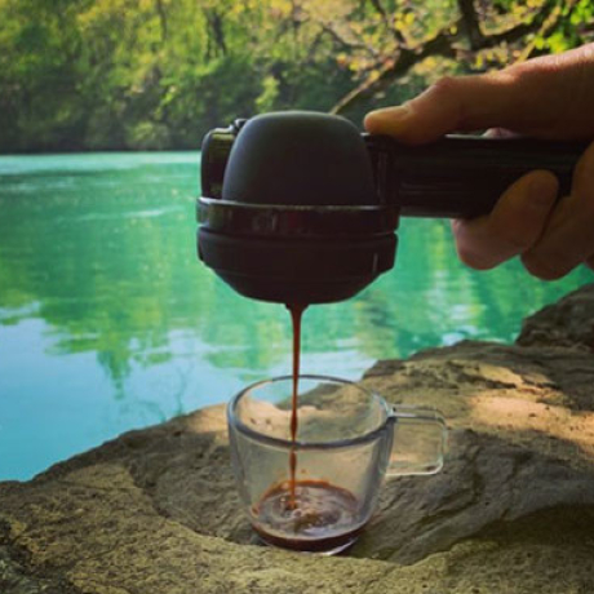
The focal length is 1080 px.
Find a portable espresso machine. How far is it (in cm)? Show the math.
Position in the image: (341, 196)
Edge pixels: (202, 224), (585, 146)
Span in the image = sqrt((585 - 202)^2 + (224 - 146)^2) = 391 px
Real span: about 17.5 cm
Distance from the camera = focal length * real span / span in the image = 1080 * 17.5 / 391 = 48.3 cm
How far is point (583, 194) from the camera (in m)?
0.59
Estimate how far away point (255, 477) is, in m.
0.59
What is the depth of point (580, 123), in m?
0.65
